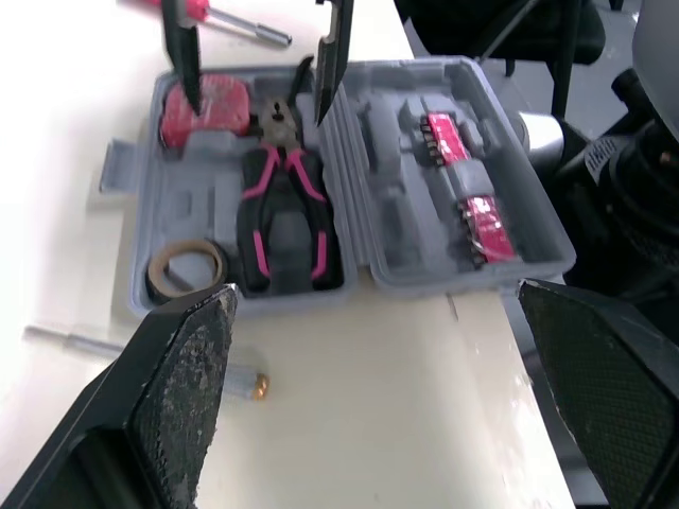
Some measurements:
**depth from camera for the surface at [489, 152]
Report lengths in millimeters. Tell me briefly.**
It's 282 mm away.

**Distance of the tape roll at [186, 270] from the lens? Report lengths in millimeters. Tell me briefly.**
The camera is 218 mm from the tape roll at [186, 270].

**how far away is the surface at [272, 460] from the camera in this shot
Report lengths in millimeters. Tell me briefly.**
The depth is 186 mm.

**Depth of the pliers at [253, 221] from the viewer? Report lengths in millimeters. Tell me briefly.**
Maybe 234 mm.

